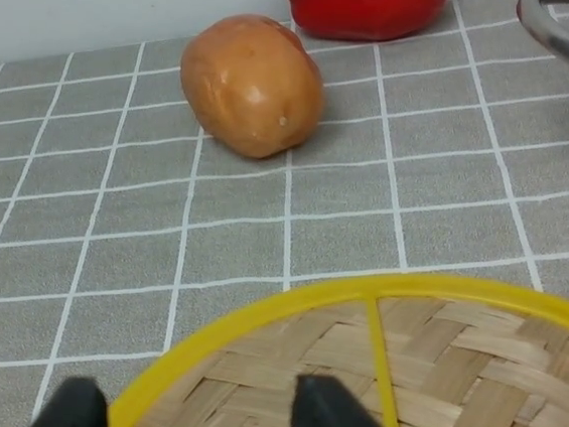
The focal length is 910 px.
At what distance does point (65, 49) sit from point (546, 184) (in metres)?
0.33

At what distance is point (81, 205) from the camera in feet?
1.45

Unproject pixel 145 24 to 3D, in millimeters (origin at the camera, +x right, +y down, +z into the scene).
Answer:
(-90, -122, 583)

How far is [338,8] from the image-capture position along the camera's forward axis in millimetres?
514

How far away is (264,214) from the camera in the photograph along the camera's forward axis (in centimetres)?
41.5

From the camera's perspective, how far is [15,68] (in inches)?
22.92

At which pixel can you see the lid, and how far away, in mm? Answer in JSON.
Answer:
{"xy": [486, 406], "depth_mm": 271}

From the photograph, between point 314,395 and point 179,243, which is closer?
point 314,395

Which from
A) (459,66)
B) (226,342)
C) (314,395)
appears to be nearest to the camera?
(314,395)

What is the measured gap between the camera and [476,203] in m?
0.40

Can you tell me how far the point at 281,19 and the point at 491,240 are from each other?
0.829 ft

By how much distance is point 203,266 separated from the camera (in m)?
0.39

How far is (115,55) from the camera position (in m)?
0.57

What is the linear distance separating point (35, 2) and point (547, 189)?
1.126 ft

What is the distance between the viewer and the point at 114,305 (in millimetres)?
376

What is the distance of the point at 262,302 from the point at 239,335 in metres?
0.02

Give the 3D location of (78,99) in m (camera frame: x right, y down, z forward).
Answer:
(-0.123, -0.069, 0.536)

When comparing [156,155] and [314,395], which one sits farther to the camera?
[156,155]
